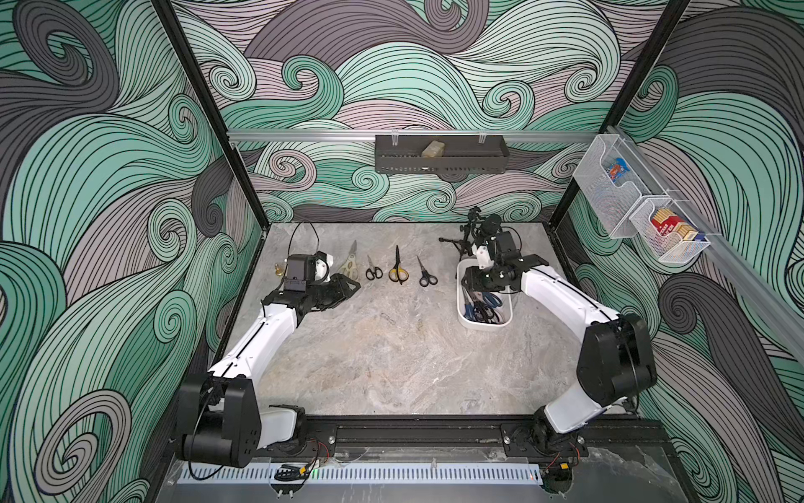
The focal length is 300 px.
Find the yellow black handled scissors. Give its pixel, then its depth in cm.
(398, 272), 107.3 cm
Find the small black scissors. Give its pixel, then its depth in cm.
(372, 273), 108.2 cm
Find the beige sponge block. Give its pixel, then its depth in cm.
(434, 149), 92.7 cm
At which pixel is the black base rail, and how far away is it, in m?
(608, 439), 0.762 m
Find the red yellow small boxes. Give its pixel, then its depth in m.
(666, 221), 0.675 m
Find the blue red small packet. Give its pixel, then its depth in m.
(615, 171), 0.856 m
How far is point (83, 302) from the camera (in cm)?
54.8
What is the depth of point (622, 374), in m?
0.462
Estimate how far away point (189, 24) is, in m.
0.756
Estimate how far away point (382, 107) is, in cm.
91.0
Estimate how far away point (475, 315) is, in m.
0.952
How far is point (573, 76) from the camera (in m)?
0.854
